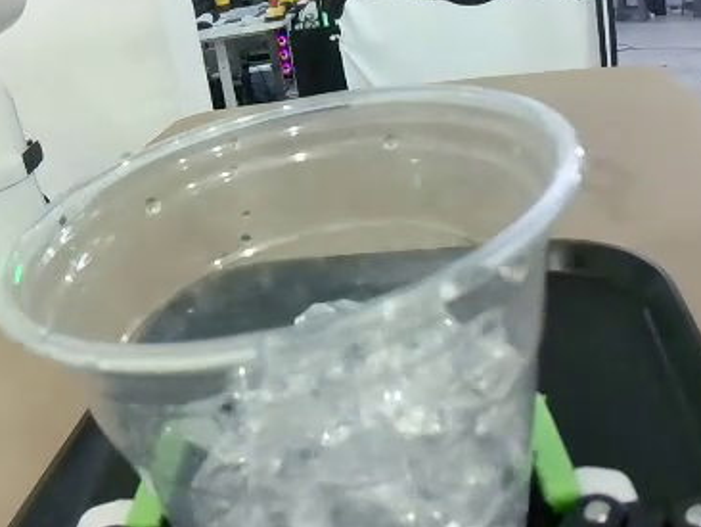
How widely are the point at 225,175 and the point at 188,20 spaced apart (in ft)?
5.768

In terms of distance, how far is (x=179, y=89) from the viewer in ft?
5.440

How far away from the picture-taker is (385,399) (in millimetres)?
76

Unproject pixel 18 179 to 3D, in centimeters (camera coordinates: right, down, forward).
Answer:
(-35.3, -8.6, 66.5)

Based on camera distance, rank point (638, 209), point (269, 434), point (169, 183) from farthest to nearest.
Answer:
point (638, 209) → point (169, 183) → point (269, 434)

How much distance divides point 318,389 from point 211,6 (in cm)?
367.8

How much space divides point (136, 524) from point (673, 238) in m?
0.359

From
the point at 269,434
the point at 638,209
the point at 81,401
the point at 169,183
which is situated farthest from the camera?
the point at 638,209

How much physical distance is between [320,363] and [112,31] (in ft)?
5.711

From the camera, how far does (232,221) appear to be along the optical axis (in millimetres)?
126

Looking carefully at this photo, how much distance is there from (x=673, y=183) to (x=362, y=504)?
17.29 inches

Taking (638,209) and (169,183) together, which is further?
(638,209)

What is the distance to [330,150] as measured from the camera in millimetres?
127

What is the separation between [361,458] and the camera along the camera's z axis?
0.258ft

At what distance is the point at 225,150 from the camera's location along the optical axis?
12.1 centimetres

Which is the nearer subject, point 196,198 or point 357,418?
point 357,418

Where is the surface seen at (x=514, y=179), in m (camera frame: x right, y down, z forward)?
(0.029, -0.015, 0.120)

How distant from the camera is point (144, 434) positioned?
0.078m

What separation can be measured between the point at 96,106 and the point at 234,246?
173.5 centimetres

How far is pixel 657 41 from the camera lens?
17.013ft

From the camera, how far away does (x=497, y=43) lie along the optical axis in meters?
2.129

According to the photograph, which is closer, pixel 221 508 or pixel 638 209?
pixel 221 508

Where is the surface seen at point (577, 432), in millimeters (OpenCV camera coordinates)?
(89, 67, 255)
